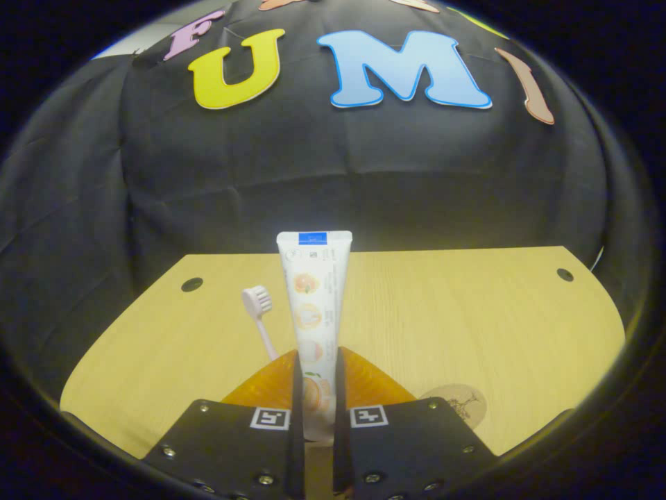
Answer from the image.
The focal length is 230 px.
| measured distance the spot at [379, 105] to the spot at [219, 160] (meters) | 0.42 |
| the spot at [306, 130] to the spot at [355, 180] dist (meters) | 0.17 |
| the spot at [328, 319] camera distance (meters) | 0.11 |
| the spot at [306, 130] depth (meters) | 0.43 |
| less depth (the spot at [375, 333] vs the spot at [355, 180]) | spot at [375, 333] |
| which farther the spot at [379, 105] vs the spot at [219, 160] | spot at [219, 160] |
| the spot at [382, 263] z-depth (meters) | 0.45 |
